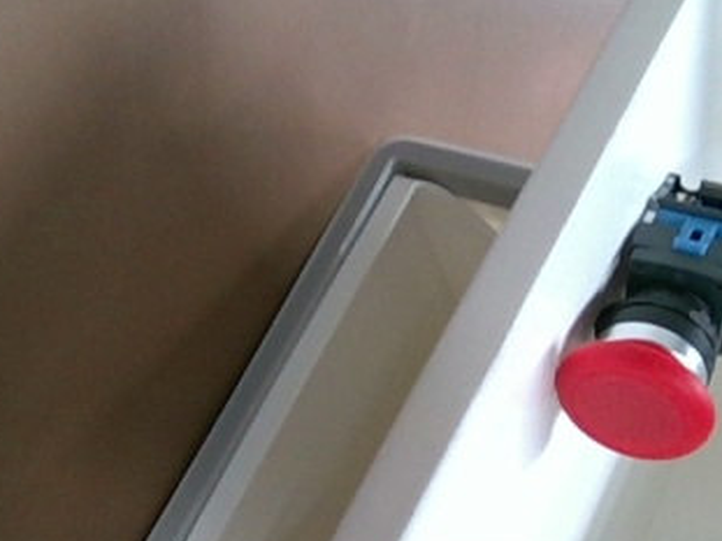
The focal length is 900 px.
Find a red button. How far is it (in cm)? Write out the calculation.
Pixel: (627, 393)
Edge pixels: (578, 347), (693, 452)
Size in pixels = sqrt((693 - 578)**2 + (452 - 347)**2) = 156 px
Actual size ~ 3.9 cm
Depth = focal length * actual size / size in pixels = 900 * 3.9 / 156 = 22.5 cm
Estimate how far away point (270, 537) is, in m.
0.375
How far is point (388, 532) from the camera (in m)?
0.158
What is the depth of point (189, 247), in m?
0.316
